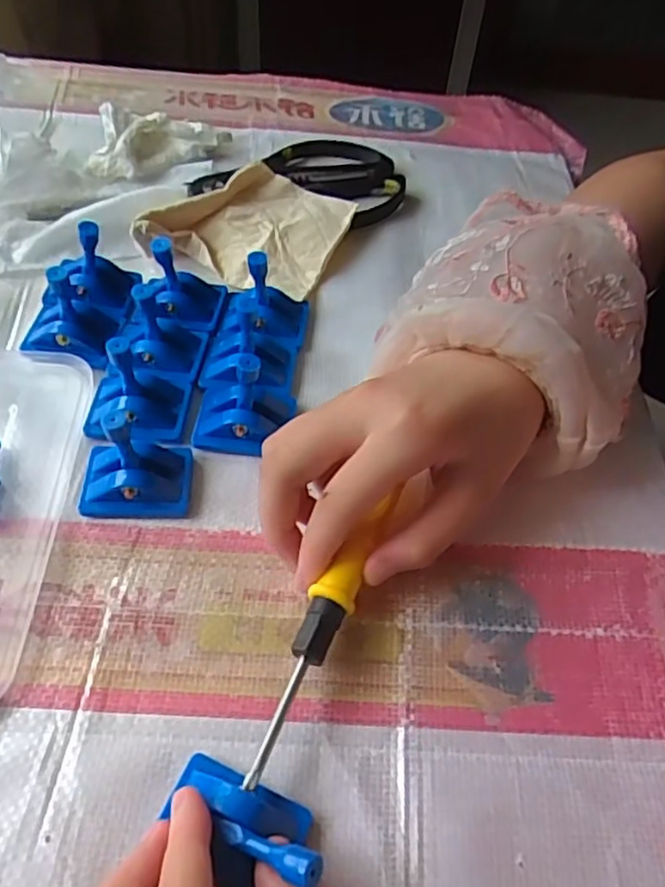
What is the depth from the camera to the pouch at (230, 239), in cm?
37.6
